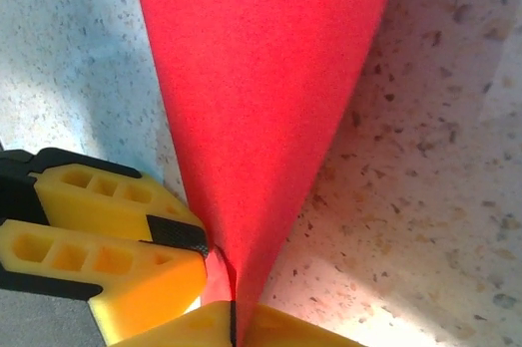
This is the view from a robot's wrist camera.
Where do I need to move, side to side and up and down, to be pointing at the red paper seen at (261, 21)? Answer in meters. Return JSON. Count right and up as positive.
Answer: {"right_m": 0.005, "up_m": 0.065}
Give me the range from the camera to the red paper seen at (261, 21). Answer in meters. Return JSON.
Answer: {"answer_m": 0.087}
